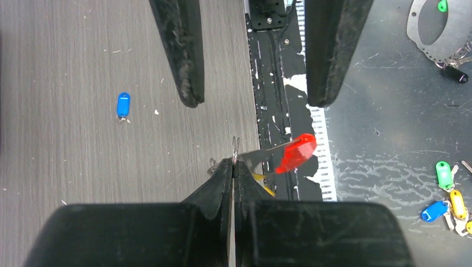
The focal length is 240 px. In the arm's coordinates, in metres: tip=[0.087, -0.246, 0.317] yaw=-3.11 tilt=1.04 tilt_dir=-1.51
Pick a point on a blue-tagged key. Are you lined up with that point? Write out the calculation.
Blue-tagged key: at (122, 106)
Going straight down, the gripper lands at: (241, 171)
Gap right in the picture ≈ -0.230 m
Gap up in the picture ≈ 0.123 m
Picture right, in the arm's axes = (cos(yaw), sin(yaw)) = (cos(-3.11), sin(-3.11)) = (-1.000, -0.032)
Picture up, in the arm's axes = (-sin(yaw), cos(yaw)) = (0.032, -1.000)
Move = gap right * picture right + gap up * picture up = -0.230 * (-1.000, -0.032) + 0.123 * (0.032, -1.000) = (0.234, -0.116) m
New position = tip + move = (0.087, -0.246) + (0.234, -0.116) = (0.321, -0.362) m
Length of the move = sqrt(0.234^2 + (-0.116)^2) = 0.261 m
Lined up (within 0.02 m)? 0.261 >= 0.02, so no
